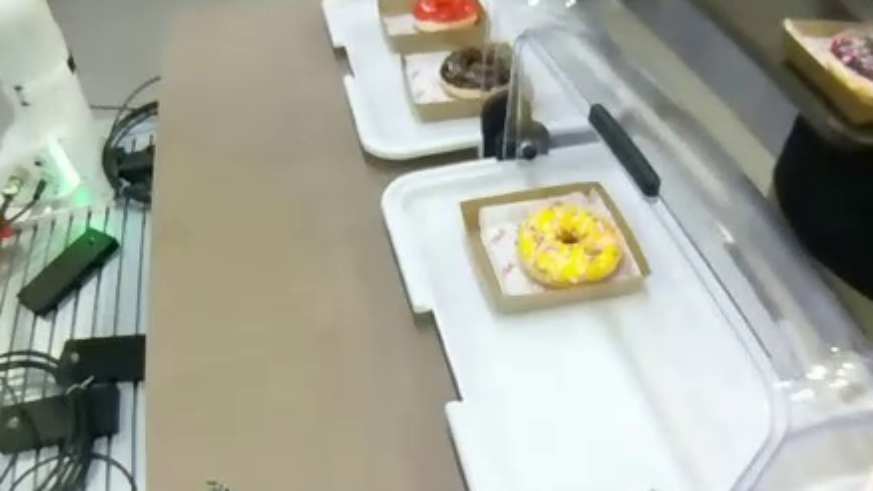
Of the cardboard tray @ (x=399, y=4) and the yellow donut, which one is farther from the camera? My answer is the cardboard tray.
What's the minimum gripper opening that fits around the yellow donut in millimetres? I'd estimate 91 mm.
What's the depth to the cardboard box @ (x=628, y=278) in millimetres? Maybe 609 mm.
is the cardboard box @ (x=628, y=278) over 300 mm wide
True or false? false
